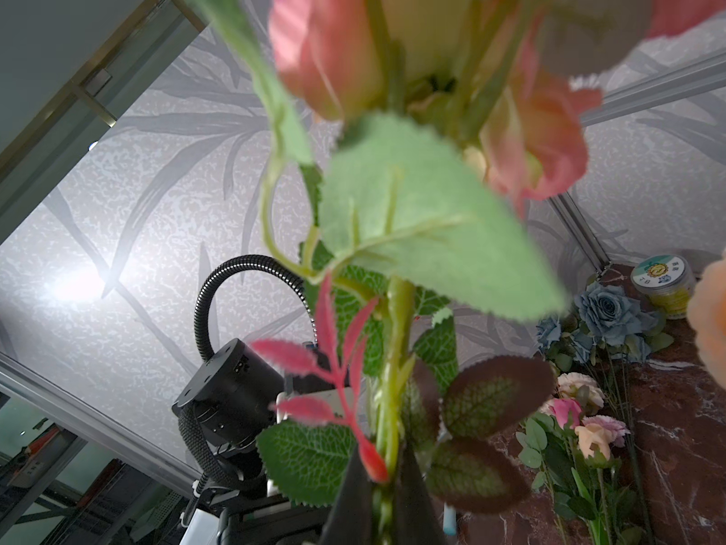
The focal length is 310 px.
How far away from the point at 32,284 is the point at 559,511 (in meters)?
0.980

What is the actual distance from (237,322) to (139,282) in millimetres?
190

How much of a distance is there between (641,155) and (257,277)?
75.3 centimetres

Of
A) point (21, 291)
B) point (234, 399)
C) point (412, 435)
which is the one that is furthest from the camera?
point (21, 291)

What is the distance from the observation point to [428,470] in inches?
3.33

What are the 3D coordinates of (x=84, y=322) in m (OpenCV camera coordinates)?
(-0.529, 0.089, 0.614)

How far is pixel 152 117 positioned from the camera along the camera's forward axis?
569 mm

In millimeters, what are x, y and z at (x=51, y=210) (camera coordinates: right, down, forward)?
(-545, -102, 570)

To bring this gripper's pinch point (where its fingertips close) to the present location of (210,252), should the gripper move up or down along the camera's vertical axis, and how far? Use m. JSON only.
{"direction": "up", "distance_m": 0.088}

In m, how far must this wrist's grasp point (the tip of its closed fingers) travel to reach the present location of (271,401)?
0.159

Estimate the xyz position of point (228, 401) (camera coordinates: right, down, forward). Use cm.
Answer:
(-9.3, 8.3, 21.7)

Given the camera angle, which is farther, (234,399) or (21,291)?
(21,291)

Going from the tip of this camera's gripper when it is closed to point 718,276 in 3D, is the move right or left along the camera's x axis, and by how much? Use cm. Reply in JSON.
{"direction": "right", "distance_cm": 12.3}

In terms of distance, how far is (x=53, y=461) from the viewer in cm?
178.5

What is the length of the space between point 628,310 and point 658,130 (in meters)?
0.277

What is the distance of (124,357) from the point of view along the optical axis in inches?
25.16

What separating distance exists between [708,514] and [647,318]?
0.264 metres

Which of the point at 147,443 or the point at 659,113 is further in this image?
the point at 147,443

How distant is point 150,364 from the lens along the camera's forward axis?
65.0cm

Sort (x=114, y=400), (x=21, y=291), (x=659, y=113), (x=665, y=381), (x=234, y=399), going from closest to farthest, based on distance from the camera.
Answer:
(x=234, y=399)
(x=659, y=113)
(x=665, y=381)
(x=21, y=291)
(x=114, y=400)

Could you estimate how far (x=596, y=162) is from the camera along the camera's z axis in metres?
0.594

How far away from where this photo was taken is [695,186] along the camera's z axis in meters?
0.479

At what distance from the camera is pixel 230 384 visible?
0.220m

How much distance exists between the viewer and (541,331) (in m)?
0.641

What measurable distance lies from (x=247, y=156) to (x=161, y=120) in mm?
149

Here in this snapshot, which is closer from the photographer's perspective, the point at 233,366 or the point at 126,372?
the point at 233,366

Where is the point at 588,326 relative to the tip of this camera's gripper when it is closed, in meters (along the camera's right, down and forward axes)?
(0.399, 0.039, 0.430)
